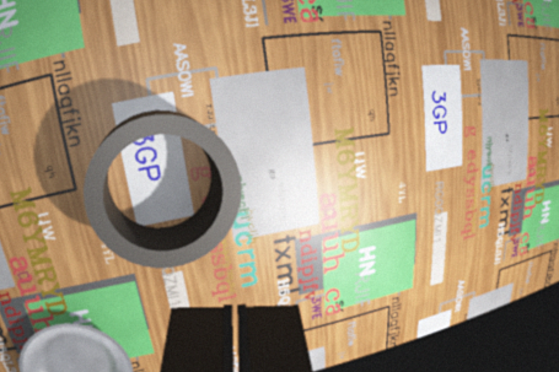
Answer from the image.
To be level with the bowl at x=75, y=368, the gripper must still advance seventeen centimetres.
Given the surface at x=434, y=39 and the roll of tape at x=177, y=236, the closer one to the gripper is the roll of tape.
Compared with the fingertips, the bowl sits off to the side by thirteen centimetres to the left.
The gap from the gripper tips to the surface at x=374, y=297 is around thirty-two centimetres.
